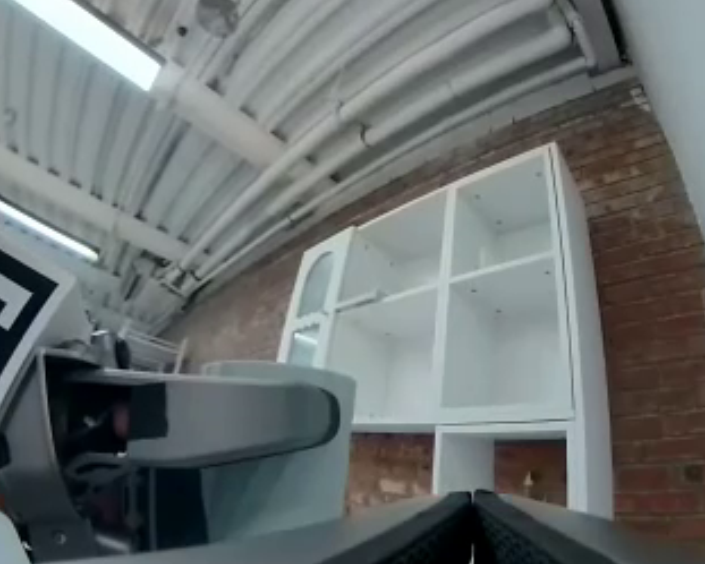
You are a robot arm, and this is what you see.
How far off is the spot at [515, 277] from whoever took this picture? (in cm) Approximately 66.9 centimeters
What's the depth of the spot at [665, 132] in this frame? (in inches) Approximately 29.3 inches
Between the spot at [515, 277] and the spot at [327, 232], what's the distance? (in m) Approximately 1.585 meters
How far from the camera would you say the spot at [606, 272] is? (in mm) Approximately 745 millimeters
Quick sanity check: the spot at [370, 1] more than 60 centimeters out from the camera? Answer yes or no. Yes
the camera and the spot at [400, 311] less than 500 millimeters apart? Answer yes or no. No
